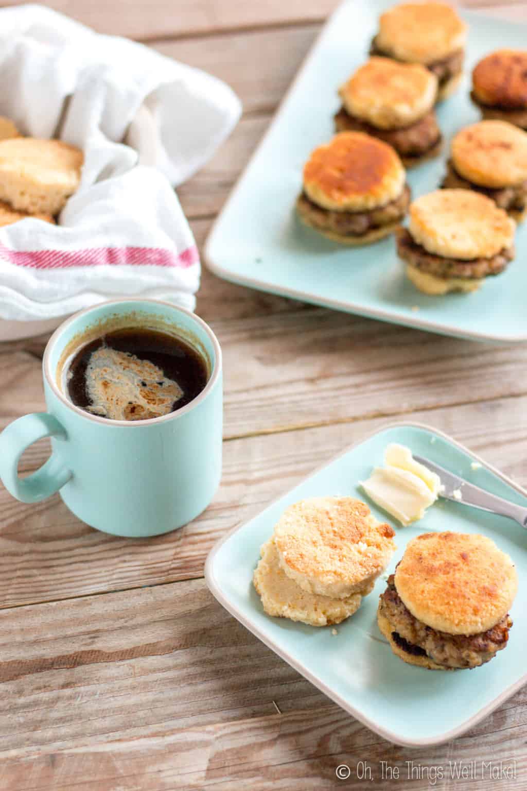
Operator: What would you say the width of the pat of butter at pixel (402,485) is?
Robot: 32 mm
Operator: Please tell me how long the biscuit bottom half at pixel (435,640) is.
Robot: 57 mm
Operator: In the real world, how long is the black coffee at pixel (135,375)?
Robot: 72 mm
